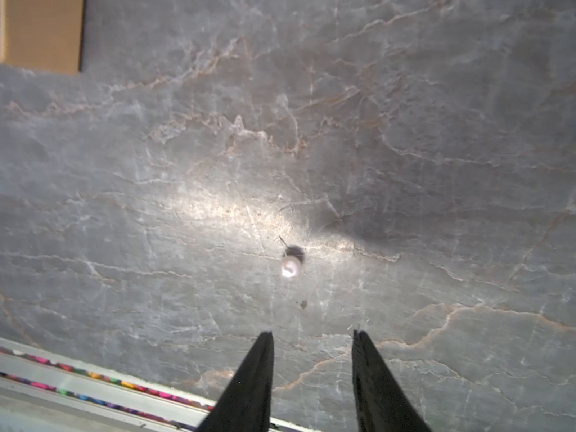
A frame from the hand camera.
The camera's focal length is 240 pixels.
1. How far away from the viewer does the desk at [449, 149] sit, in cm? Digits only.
11.3
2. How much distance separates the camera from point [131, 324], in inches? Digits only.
7.3
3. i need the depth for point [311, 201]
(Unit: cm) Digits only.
13.3
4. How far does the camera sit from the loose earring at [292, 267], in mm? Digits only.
138
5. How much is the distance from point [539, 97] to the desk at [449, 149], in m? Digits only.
0.042
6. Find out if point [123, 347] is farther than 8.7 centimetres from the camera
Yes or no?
Yes.
